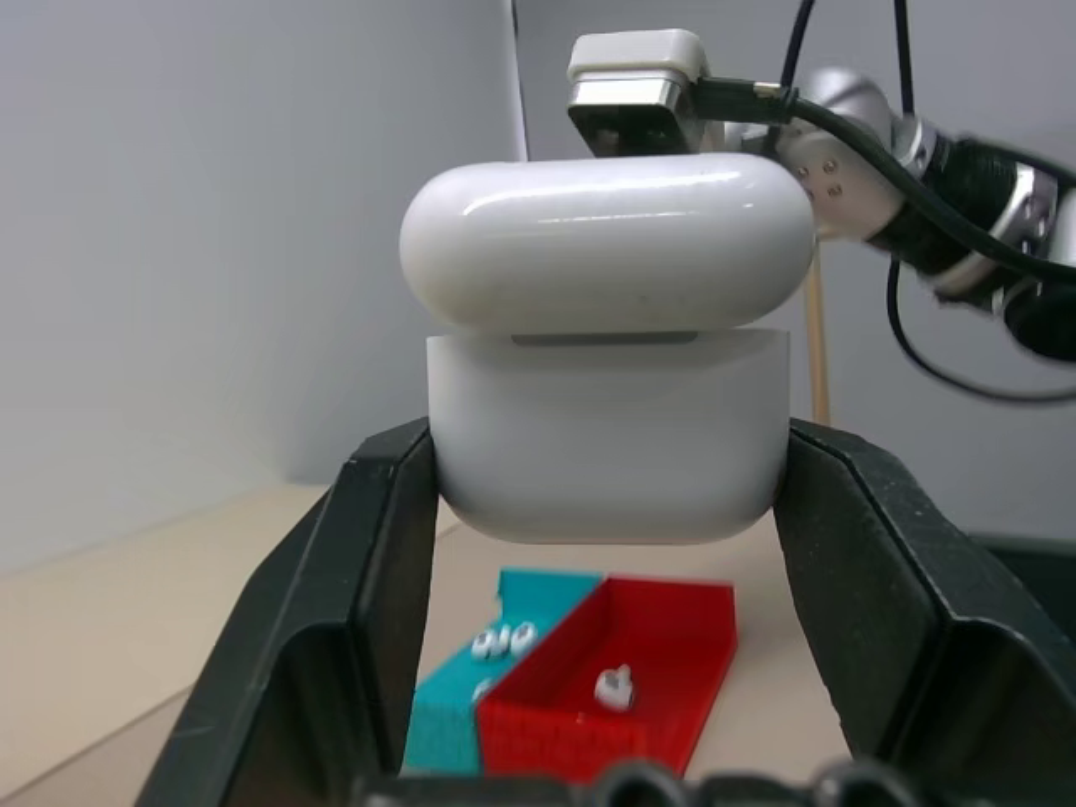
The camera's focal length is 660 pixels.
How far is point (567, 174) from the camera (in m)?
0.076
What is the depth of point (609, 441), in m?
0.087
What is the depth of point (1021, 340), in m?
0.312
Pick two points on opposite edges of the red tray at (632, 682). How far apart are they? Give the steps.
Physical size ≈ 9.5 cm
Opposite edges: (508, 675), (718, 687)
Size in pixels = √((718 − 508)² + (687 − 675)²) = 210 px
